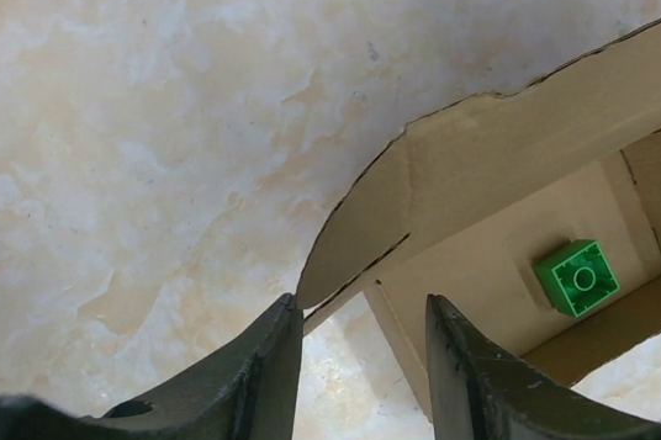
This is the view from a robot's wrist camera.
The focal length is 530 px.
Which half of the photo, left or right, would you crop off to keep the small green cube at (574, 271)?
left

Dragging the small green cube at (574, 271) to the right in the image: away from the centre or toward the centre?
away from the centre

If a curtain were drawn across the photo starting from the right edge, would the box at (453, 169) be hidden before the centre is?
yes

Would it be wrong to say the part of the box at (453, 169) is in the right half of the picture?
no

